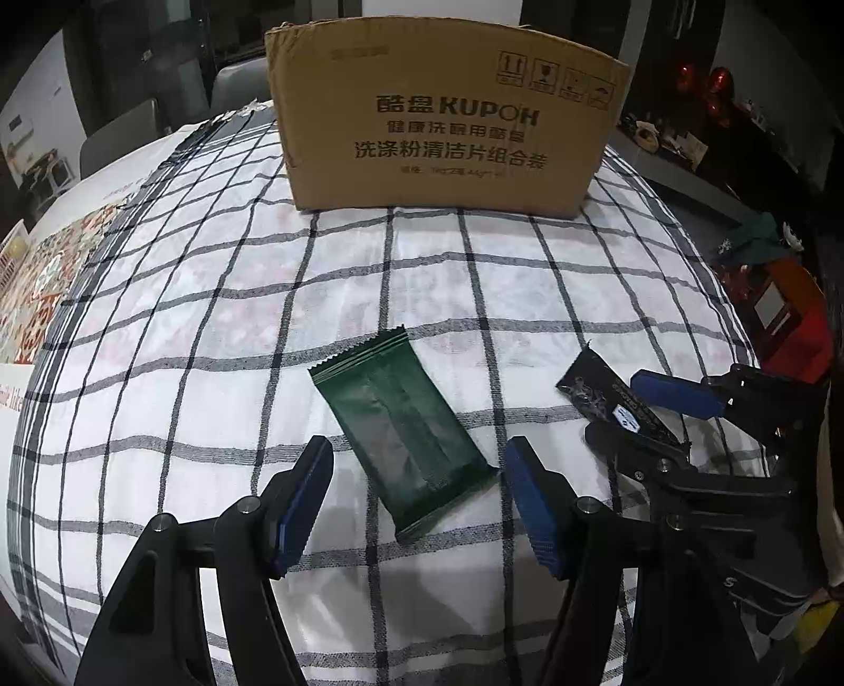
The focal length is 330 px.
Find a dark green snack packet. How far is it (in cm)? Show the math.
Position in the image: (406, 433)
Endpoints: (354, 453), (446, 402)
Span in the image = sqrt((446 - 354)^2 + (453 - 402)^2) = 105 px
Real span ≈ 4.7 cm
Depth = focal length * real span / span in the image = 330 * 4.7 / 105 = 14.8 cm
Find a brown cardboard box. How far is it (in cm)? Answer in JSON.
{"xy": [448, 122], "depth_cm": 16.4}
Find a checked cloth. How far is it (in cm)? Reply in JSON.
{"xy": [210, 294], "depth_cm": 18.4}
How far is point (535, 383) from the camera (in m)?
0.162
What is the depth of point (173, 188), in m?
0.271
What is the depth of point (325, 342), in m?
0.169
